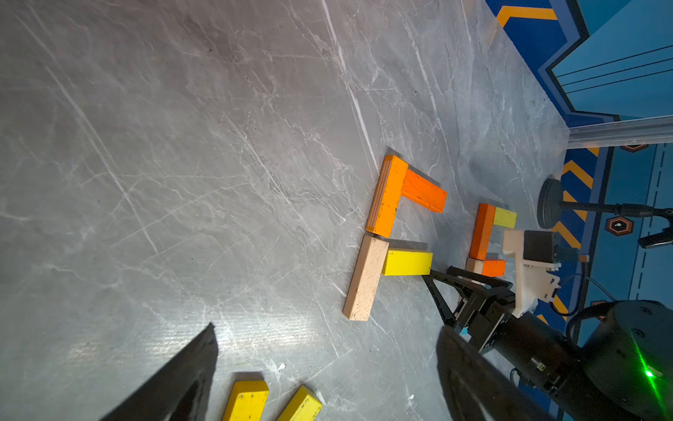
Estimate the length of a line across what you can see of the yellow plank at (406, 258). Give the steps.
True size ≈ 3.1 cm
Opposite edges: (406, 275), (407, 249)
Size in the image = √((407 - 406)² + (275 - 249)²) = 26 px
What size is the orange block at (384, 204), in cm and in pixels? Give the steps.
True size ≈ 8.6 cm
Opposite edges: (377, 233), (398, 157)
Size in the image = √((398 - 377)² + (233 - 157)²) = 79 px
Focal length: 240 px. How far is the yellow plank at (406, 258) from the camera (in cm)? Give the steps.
Depth = focal length · true size / size in the image = 240 · 3.1 / 26 = 28.6 cm
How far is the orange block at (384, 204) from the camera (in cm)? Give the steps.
Depth = focal length · true size / size in the image = 240 · 8.6 / 79 = 26.1 cm
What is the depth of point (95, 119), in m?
0.147
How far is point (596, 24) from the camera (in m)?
0.374
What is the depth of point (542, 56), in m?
0.451
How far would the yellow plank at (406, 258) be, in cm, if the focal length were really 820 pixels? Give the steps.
Depth = focal length · true size / size in the image = 820 · 3.1 / 26 = 97.8 cm
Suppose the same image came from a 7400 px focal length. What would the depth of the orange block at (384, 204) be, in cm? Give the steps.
Depth = focal length · true size / size in the image = 7400 · 8.6 / 79 = 805.6 cm
